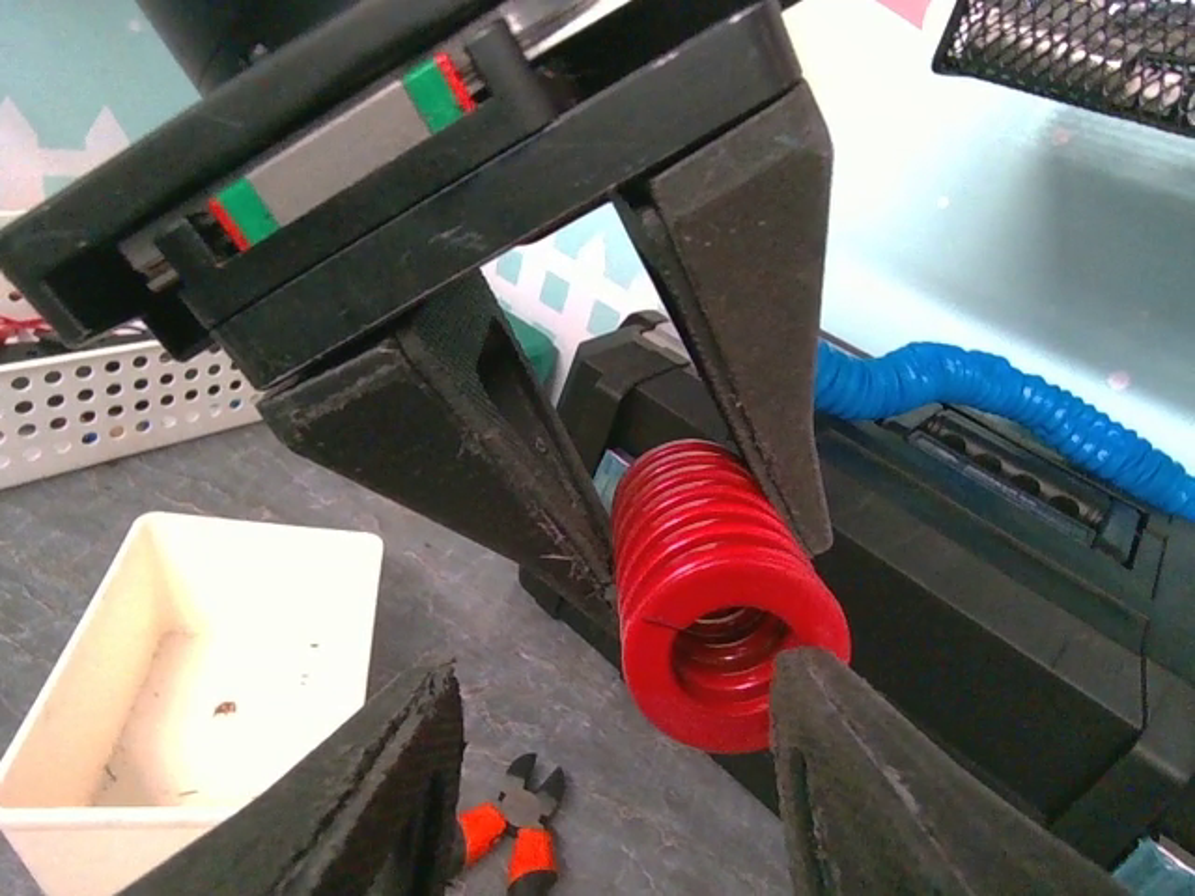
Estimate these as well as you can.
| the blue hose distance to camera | 0.365 metres. |
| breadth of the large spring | 0.029 metres. |
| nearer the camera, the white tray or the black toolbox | The black toolbox. |
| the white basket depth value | 0.410 metres. |
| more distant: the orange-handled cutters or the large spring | The orange-handled cutters. |
